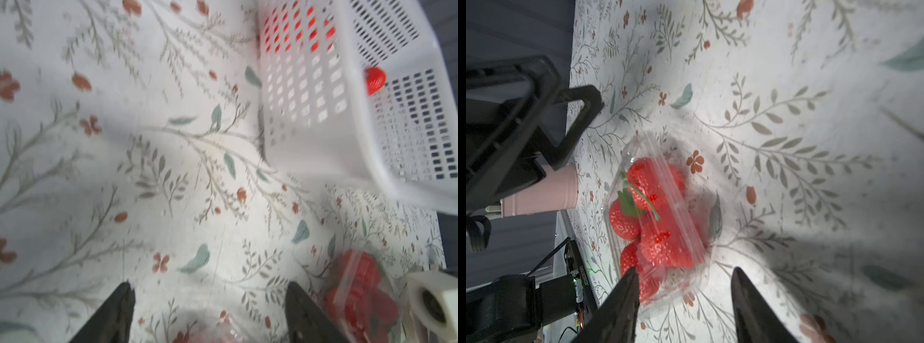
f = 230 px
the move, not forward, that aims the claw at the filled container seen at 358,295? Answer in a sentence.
Adjust 143 millimeters to the right and 114 millimeters down.

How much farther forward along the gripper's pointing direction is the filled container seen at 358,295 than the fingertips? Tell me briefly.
Approx. 78 millimeters.

